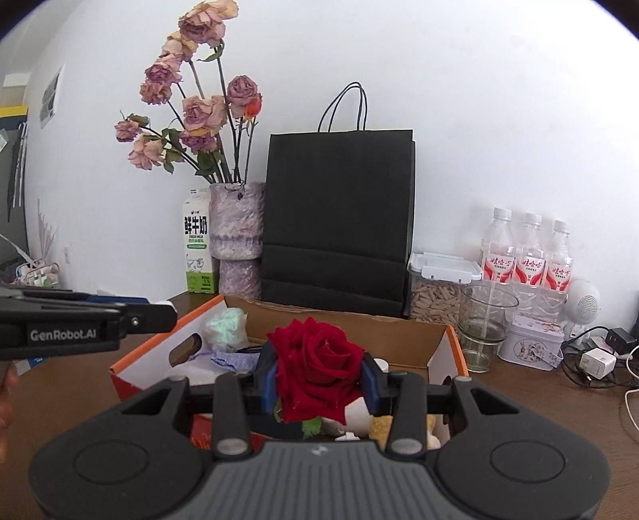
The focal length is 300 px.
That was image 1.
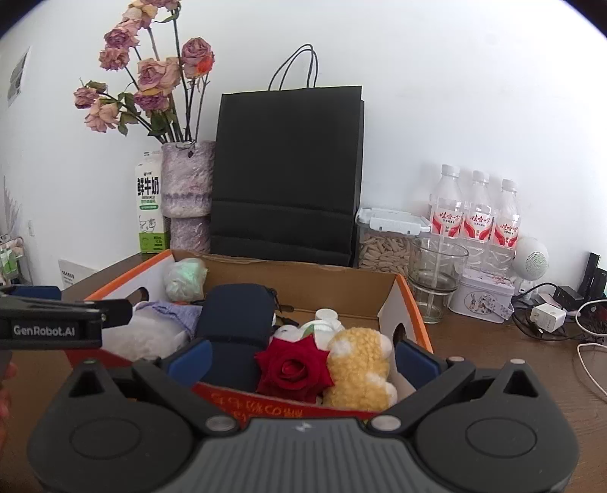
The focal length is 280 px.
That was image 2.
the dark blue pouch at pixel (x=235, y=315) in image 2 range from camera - 0.25 m
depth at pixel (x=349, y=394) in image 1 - 0.12 m
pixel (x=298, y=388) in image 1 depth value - 0.12 m
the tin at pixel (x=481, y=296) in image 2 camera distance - 0.38 m
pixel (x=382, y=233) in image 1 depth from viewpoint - 0.44 m
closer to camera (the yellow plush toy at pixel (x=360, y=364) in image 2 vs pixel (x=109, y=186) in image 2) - the yellow plush toy at pixel (x=360, y=364) in image 2
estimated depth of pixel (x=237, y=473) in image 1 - 0.05 m
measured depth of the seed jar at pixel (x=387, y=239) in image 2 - 0.42 m
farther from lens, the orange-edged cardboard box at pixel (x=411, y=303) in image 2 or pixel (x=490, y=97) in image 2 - pixel (x=490, y=97) in image 2
